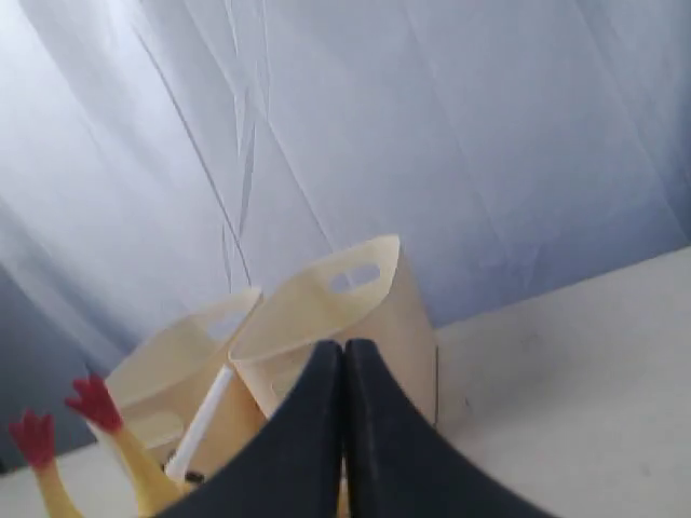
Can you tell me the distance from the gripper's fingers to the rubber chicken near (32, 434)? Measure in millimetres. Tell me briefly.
From the end effector fingertips to the rubber chicken near (32, 434) it is 333 mm.
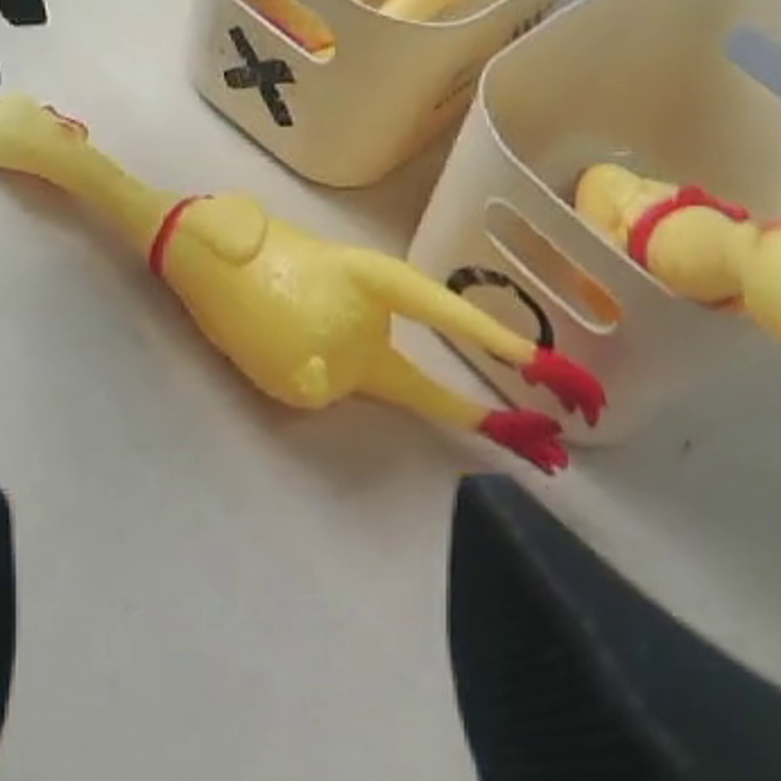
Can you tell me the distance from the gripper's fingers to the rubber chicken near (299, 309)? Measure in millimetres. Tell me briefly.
From the end effector fingertips to the rubber chicken near (299, 309) it is 397 mm.
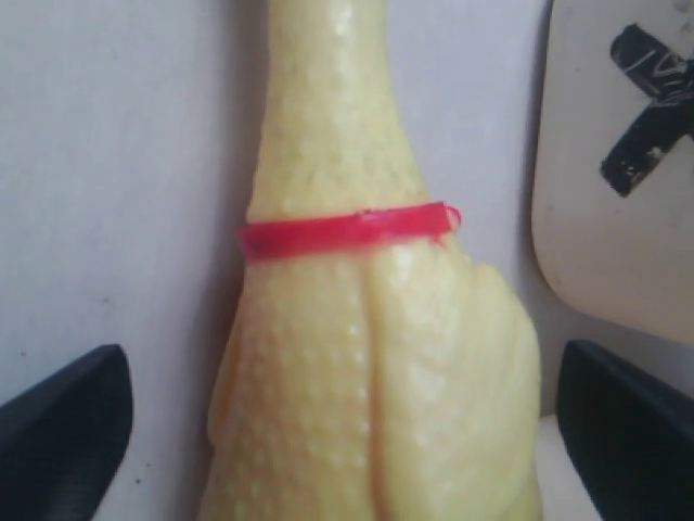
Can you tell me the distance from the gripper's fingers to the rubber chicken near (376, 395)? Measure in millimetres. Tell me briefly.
From the end effector fingertips to the rubber chicken near (376, 395) it is 34 mm.
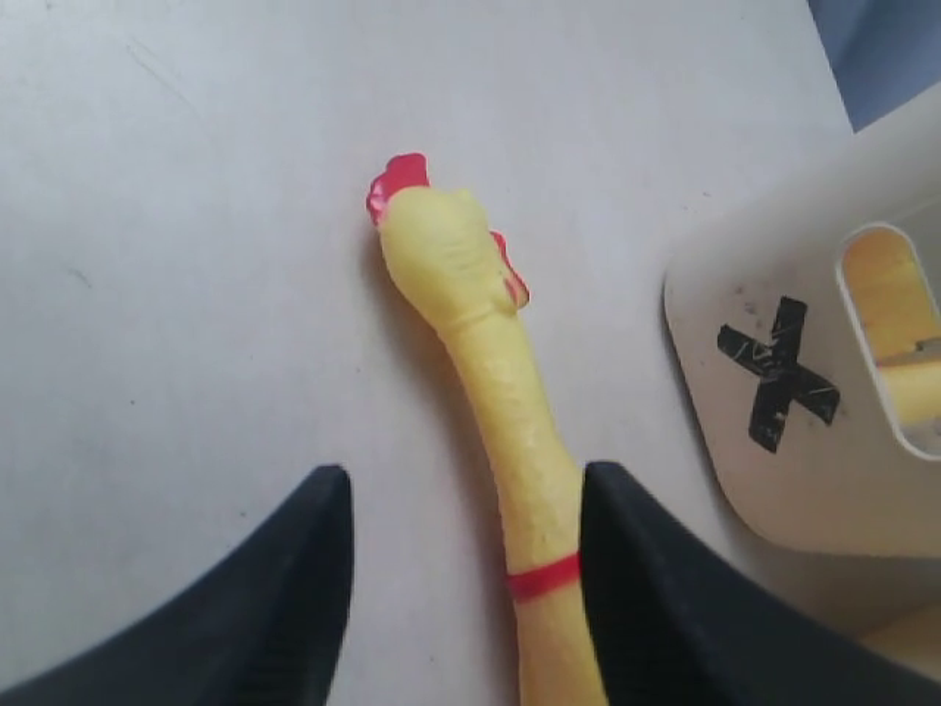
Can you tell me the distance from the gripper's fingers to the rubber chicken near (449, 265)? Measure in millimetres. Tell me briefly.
From the end effector fingertips to the rubber chicken near (449, 265) it is 139 mm.
